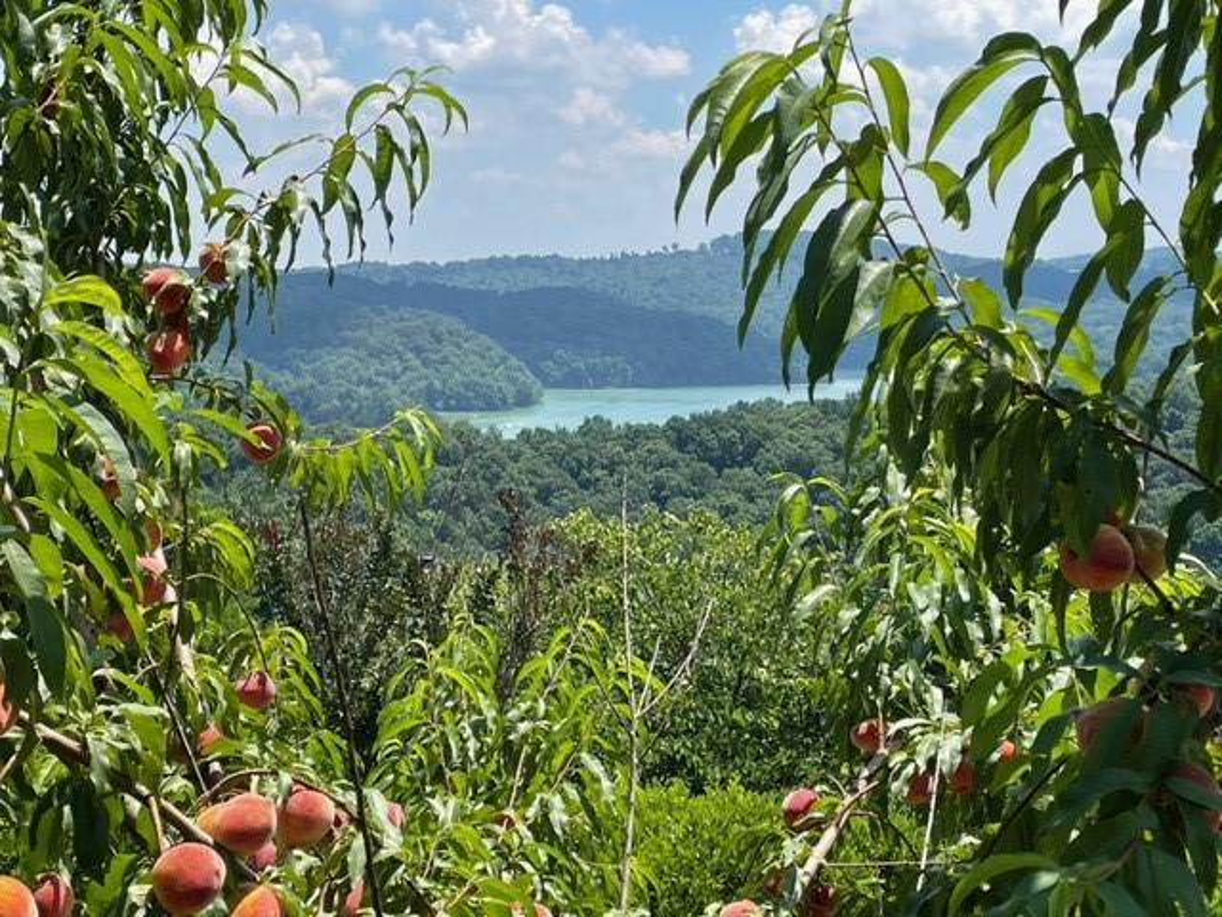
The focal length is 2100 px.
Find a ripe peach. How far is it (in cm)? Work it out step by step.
Position in the image: (241, 824)
Edges: (199, 824), (273, 822)
Size in the image = sqrt((273 - 199)^2 + (824 - 822)^2) = 74 px
Actual size ≈ 6.7 cm
Depth = focal length * actual size / size in the image = 2100 * 6.7 / 74 = 190.1 cm
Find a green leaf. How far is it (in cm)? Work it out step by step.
Position in the image: (969, 92)
Edges: (927, 157), (1011, 52)
Size in the image = sqrt((1011 - 927)^2 + (157 - 52)^2) = 134 px
Actual size ≈ 11.9 cm
Depth = focal length * actual size / size in the image = 2100 * 11.9 / 134 = 186.5 cm
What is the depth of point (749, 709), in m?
2.551
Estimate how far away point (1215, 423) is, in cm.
185.6
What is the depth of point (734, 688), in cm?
255.7
